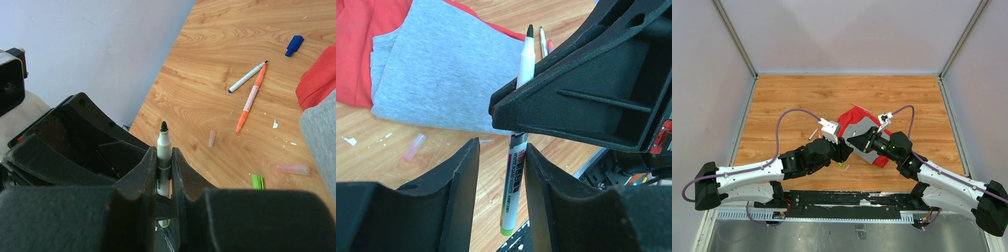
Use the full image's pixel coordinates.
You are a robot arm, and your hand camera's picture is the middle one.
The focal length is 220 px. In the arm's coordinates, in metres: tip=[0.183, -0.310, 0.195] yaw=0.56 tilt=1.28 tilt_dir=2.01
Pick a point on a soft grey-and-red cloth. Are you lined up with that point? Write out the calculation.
Soft grey-and-red cloth: at (441, 65)
Where the gripper would land if lowered vertically: (500, 145)
Error right in the picture ≈ -0.035 m
Error up in the picture ≈ 0.140 m
Picture right, in the arm's axes = (cos(yaw), sin(yaw)) = (cos(0.56), sin(0.56)) = (0.847, 0.531)
Picture up, in the arm's axes = (-sin(yaw), cos(yaw)) = (-0.531, 0.847)
Move = error right × picture right + error up × picture up = -0.035 × (0.847, 0.531) + 0.140 × (-0.531, 0.847) = (-0.104, 0.100) m
New position = tip + move = (0.183, -0.310) + (-0.104, 0.100) = (0.079, -0.210) m
Distance to move = √((-0.104)² + 0.100²) = 0.144 m
Lined up (within 0.02 m)? 0.144 ≥ 0.02, so no
